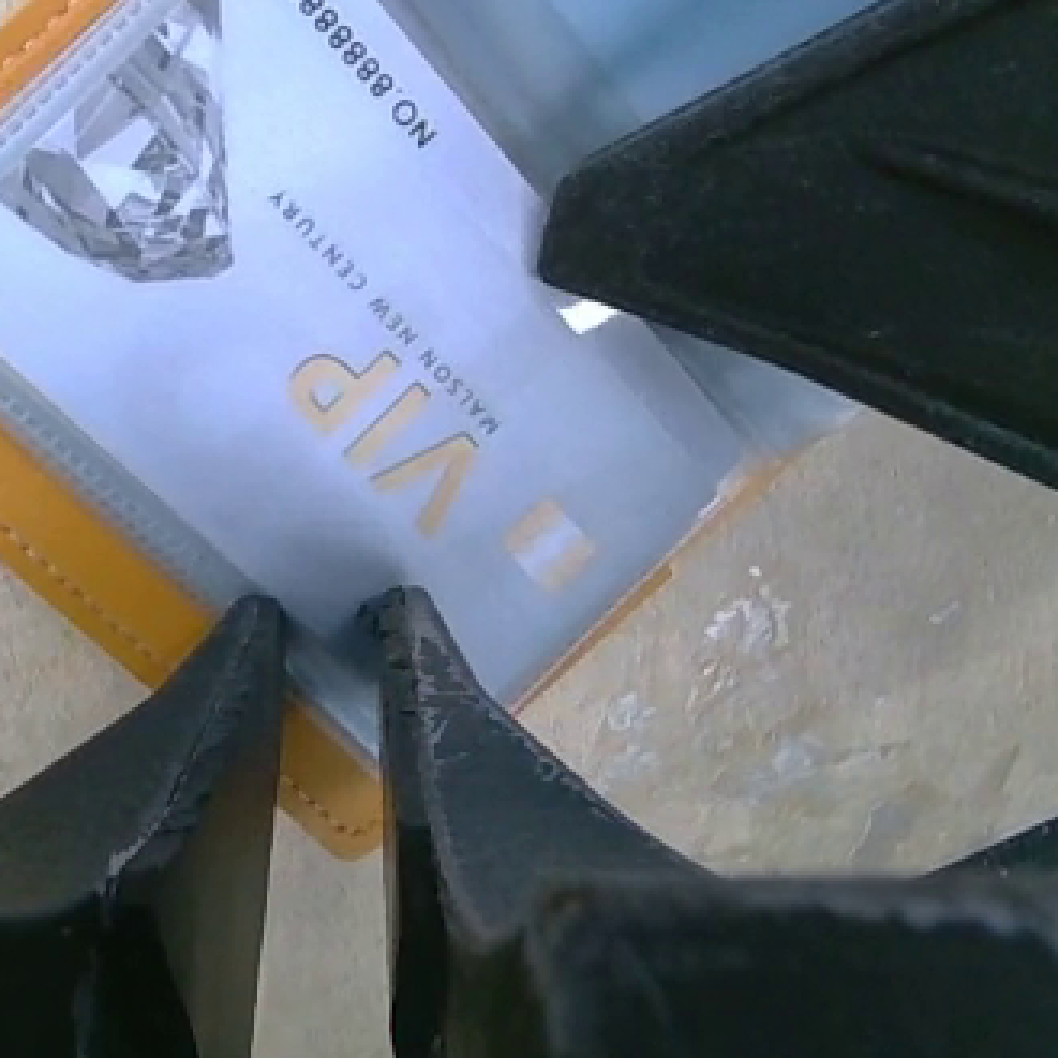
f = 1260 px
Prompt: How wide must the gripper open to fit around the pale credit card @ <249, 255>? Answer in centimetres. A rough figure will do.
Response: 6 cm

